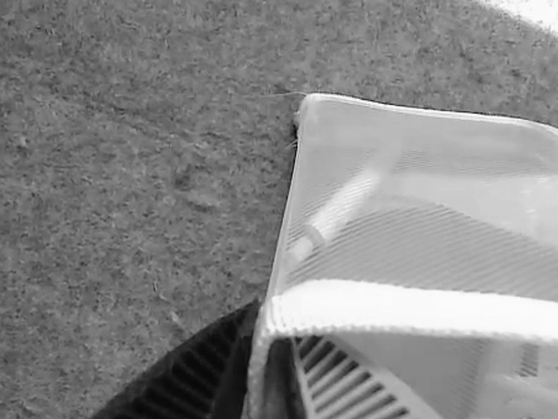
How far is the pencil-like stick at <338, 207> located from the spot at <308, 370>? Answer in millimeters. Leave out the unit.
158
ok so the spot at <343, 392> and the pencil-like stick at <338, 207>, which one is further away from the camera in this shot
pencil-like stick at <338, 207>
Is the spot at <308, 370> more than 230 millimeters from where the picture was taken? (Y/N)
N.
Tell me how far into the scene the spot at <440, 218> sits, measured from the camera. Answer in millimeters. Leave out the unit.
265
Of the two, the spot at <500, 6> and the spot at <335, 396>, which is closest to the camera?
spot at <335, 396>
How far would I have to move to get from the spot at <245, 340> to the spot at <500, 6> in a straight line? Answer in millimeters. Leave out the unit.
261
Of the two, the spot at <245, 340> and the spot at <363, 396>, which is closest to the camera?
spot at <363, 396>
